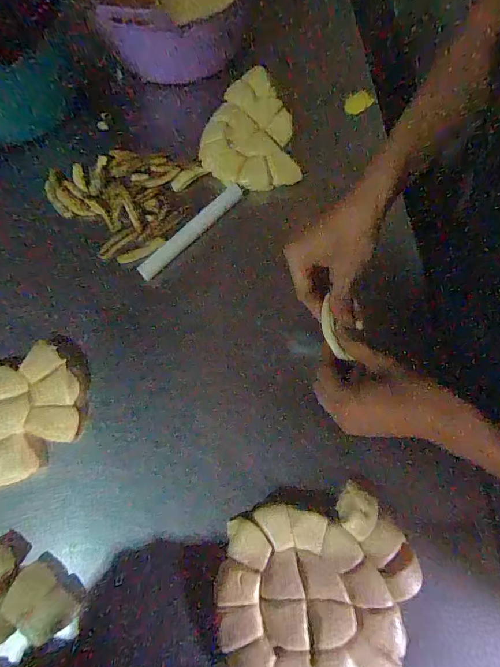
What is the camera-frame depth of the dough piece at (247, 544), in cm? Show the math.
Edge pixels: (249, 519), (249, 568)
Actual span across the line of sight ≈ 5.3 cm
Span in the image = 568 − 519 = 49 px
Focal length ≈ 370 px
Distance from the camera = focal length × actual span ÷ span in the image = 370 × 5.3 ÷ 49 = 40.0 cm
